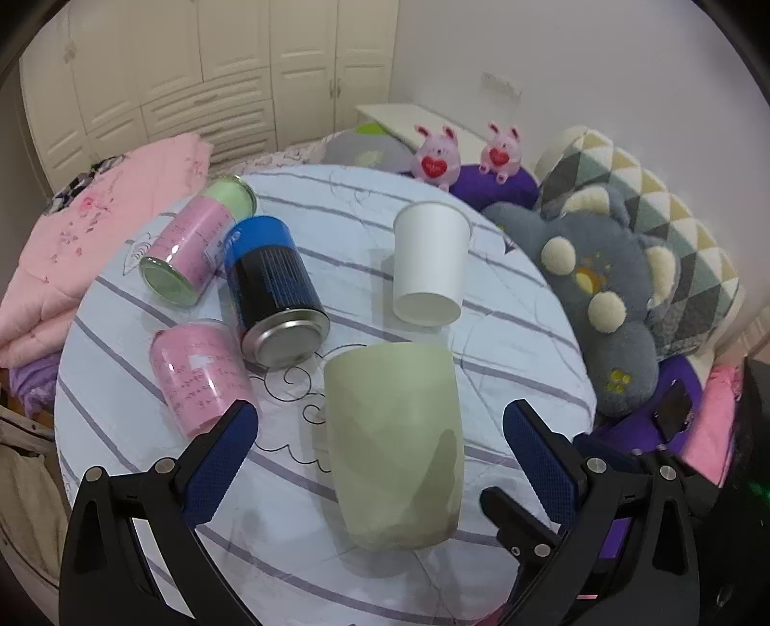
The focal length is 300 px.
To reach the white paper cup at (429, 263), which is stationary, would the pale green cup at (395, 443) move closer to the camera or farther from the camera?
farther
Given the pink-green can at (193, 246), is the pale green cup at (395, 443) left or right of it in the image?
right
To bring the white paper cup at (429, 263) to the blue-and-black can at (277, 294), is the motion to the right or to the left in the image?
left
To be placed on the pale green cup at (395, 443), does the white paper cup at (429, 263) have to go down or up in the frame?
down
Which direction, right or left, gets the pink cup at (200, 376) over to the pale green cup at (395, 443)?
right
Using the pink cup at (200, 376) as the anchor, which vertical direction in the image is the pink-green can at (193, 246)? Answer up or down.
up
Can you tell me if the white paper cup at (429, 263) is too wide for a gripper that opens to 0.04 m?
yes
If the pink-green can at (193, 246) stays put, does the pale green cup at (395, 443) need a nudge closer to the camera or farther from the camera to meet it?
farther
